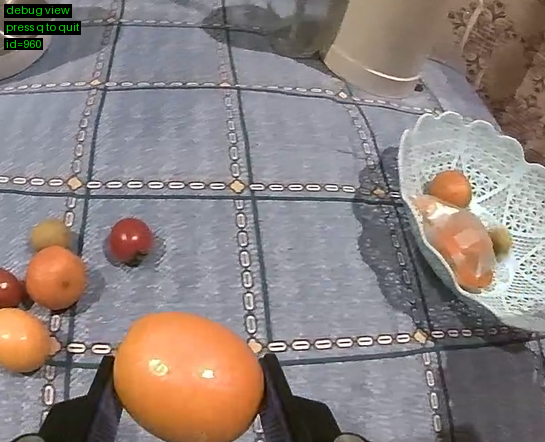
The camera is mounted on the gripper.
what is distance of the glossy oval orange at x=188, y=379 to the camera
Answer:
9.2 centimetres
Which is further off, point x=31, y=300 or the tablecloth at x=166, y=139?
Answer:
the tablecloth at x=166, y=139
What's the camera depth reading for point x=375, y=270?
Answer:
31.3 centimetres
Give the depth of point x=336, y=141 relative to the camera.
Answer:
38.2 centimetres
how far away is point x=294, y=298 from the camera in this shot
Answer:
28.4 centimetres
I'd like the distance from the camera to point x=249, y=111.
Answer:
38.1 centimetres
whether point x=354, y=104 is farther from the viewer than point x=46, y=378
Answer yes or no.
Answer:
yes
